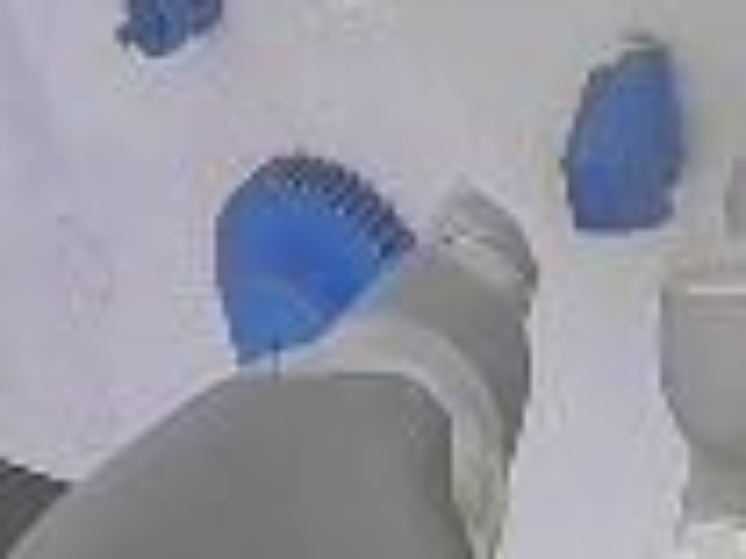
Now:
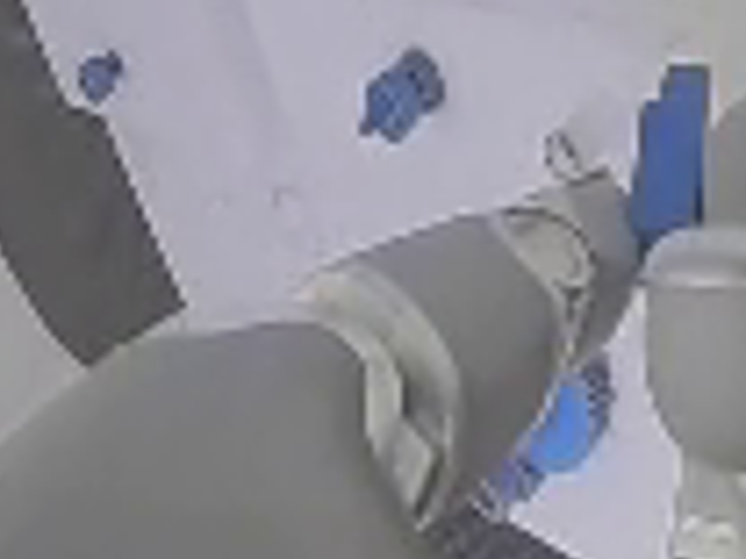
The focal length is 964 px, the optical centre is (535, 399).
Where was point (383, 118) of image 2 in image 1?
[145, 30]
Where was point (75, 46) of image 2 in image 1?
out of view
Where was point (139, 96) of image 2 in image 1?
out of view
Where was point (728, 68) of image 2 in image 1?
out of view
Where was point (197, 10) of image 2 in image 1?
out of view
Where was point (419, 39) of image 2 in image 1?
out of view
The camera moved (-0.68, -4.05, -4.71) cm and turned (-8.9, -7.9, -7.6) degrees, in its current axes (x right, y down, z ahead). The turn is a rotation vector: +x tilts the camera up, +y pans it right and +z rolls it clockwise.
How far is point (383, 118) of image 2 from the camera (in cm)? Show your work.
Match in image 1: (145, 30)
Lens distortion: too large to triangulate
Estimated depth ≈ 21.3 cm
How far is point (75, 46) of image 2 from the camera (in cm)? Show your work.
Match in image 1: out of view, so can't triangulate
Estimated depth ≈ 33.0 cm
